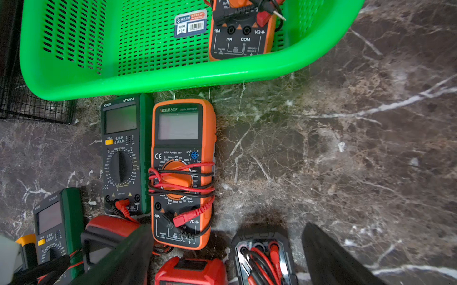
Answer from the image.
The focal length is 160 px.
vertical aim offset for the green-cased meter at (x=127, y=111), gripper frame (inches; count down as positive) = -0.7
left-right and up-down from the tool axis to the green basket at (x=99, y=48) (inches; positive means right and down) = -8.6, -4.0
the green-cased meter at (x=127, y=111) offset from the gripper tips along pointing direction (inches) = 6.9
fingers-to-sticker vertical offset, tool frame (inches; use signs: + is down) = -5.2
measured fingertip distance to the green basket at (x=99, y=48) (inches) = 13.6
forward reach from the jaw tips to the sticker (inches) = 9.2
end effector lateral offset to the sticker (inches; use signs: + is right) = -2.3
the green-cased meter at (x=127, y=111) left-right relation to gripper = left
